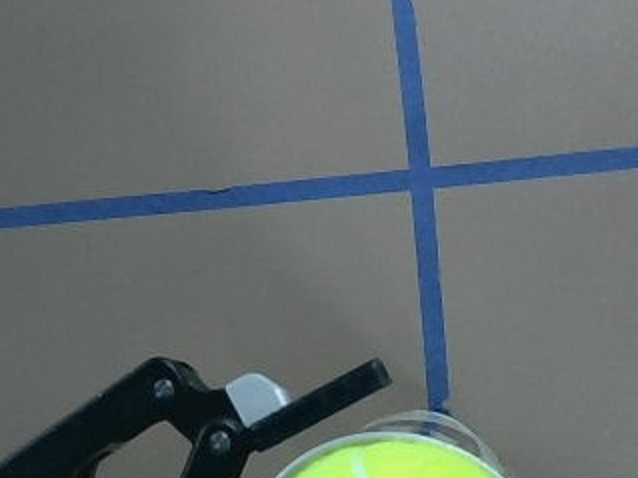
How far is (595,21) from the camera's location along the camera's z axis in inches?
16.91

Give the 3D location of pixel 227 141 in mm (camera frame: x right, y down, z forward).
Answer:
(-44, -46, 437)

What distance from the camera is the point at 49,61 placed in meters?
0.448

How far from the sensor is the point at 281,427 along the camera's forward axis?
22.2 centimetres

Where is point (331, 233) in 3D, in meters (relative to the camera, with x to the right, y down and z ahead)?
(0.005, -0.003, 0.429)

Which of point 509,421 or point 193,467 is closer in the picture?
point 193,467

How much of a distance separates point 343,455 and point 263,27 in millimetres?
275

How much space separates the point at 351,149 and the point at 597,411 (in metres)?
0.162

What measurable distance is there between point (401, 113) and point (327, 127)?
3.5 centimetres

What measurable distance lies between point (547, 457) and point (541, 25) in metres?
0.196

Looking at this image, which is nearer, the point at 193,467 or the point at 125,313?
the point at 193,467

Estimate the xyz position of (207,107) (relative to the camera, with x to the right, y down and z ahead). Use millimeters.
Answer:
(-53, -62, 440)

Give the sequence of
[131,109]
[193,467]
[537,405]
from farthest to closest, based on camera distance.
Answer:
[131,109] > [537,405] > [193,467]

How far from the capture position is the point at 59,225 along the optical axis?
440 mm

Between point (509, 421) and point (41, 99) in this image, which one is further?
point (41, 99)

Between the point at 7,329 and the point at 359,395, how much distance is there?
0.267 metres

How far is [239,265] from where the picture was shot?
1.416 feet

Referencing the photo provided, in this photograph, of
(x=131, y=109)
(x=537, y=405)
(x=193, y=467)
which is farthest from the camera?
(x=131, y=109)

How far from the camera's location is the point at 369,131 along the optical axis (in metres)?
0.433

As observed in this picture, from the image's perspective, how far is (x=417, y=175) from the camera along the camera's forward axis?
16.89 inches

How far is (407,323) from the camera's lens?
42.3cm

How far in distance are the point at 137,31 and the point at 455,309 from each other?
0.200 metres

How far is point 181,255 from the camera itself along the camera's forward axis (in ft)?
1.425
